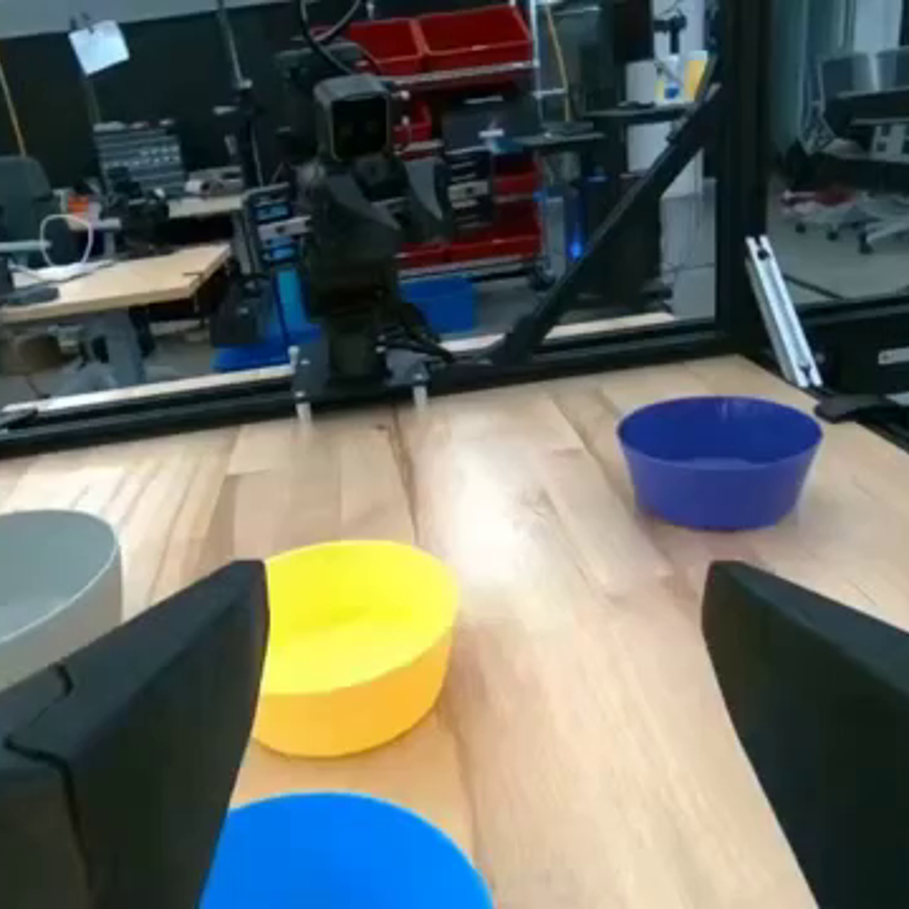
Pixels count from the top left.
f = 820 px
| estimated depth of the blue bowl near (751, 443) (millimeters) | 521 |
| the blue bowl near (751, 443) aperture needed (millimeters) | 101 |
| the yellow bowl near (364, 594) camera range (millimeters) | 414 |
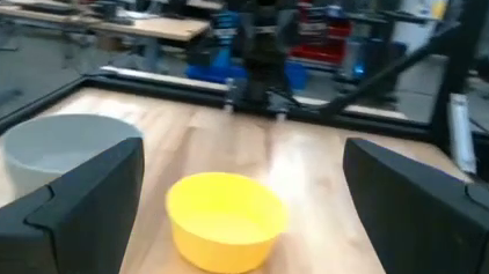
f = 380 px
| estimated depth of the yellow bowl near (226, 212) (millimeters) | 419 |
| the yellow bowl near (226, 212) aperture needed (millimeters) | 108 |
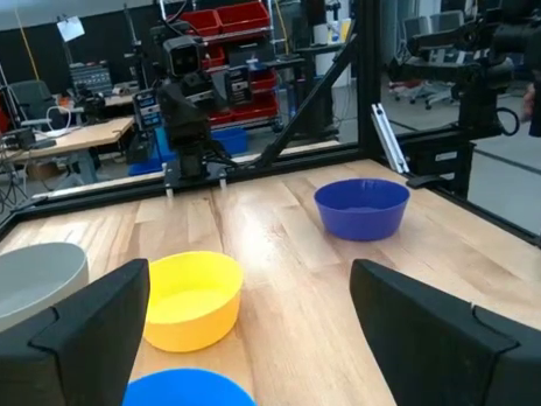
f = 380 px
| estimated depth of the blue bowl near (383, 196) (millimeters) | 511 |
